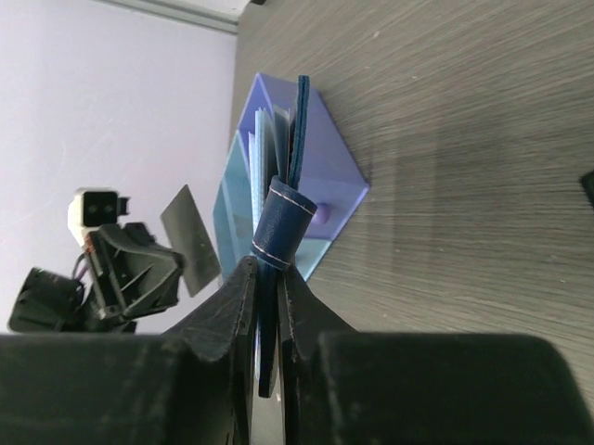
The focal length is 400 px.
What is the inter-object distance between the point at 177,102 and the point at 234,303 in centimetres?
77.7

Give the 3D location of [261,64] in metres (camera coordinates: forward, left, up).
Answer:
(0.638, 0.058, 0.252)

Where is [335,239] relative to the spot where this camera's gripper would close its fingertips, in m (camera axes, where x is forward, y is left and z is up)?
(0.247, -0.048, 0.000)

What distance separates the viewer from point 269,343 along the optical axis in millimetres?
114

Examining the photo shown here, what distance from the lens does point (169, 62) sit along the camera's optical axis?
0.783 metres

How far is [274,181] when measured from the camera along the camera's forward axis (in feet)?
0.396

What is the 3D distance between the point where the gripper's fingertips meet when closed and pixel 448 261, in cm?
16.2

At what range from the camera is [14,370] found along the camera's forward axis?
0.031 m

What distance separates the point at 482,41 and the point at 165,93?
66.4 centimetres

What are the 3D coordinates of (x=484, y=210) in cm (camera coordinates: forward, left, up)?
(24.6, -11.2, 0.7)

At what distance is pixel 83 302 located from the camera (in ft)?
1.377

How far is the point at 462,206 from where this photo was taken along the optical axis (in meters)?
0.261

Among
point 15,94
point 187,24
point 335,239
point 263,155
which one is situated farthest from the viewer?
point 187,24

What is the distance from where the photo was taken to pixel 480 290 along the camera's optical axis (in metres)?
0.244

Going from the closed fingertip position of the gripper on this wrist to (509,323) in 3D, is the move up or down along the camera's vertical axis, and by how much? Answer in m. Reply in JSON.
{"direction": "down", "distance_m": 0.038}

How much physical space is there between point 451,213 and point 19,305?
1.390ft

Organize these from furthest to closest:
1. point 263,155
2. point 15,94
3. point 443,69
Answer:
1. point 15,94
2. point 443,69
3. point 263,155

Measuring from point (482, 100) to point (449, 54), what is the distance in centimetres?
4.9

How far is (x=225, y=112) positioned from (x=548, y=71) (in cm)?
69.8

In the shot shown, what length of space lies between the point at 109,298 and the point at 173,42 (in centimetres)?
59.7

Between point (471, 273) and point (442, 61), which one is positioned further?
point (442, 61)

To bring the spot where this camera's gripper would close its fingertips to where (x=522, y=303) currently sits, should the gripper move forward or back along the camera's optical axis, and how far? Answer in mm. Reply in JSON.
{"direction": "forward", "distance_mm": 71}

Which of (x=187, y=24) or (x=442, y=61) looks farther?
(x=187, y=24)

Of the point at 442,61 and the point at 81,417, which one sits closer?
the point at 81,417

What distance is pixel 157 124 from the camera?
78.0 cm

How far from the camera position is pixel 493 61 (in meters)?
0.248

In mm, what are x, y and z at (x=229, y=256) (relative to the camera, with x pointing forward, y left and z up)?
(500, 85, -42)
